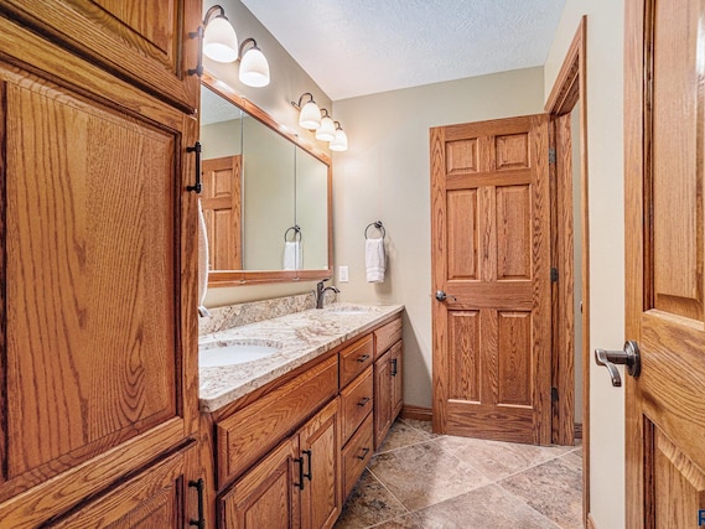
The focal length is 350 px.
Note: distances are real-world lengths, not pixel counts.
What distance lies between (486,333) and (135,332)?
7.01 feet

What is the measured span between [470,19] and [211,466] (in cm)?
232

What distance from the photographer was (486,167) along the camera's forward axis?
232 cm

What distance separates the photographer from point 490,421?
7.55 ft

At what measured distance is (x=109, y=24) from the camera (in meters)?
0.63

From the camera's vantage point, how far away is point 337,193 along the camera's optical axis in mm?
2817

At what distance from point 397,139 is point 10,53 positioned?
2428mm

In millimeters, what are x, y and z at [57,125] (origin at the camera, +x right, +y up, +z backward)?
(-458, 215, -550)

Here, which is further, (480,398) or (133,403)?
(480,398)

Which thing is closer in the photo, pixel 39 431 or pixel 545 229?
pixel 39 431

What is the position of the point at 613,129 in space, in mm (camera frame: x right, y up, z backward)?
(873, 450, -1155)

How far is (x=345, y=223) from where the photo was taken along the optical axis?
279 centimetres

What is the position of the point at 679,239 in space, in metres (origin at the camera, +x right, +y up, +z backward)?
(0.55, 0.04, -0.58)

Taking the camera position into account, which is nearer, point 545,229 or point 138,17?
point 138,17

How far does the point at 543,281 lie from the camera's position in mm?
2206

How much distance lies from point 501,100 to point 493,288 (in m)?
1.31

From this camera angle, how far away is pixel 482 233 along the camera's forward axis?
2.32 metres

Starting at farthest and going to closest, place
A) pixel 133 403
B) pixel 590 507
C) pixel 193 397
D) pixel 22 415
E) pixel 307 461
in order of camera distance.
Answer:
pixel 590 507, pixel 307 461, pixel 193 397, pixel 133 403, pixel 22 415

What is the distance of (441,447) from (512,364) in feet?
2.30

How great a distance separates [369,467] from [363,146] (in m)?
2.23

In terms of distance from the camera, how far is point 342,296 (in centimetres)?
280

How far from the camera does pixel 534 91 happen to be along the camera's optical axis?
93.0 inches

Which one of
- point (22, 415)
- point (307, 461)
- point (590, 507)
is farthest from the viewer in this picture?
point (590, 507)
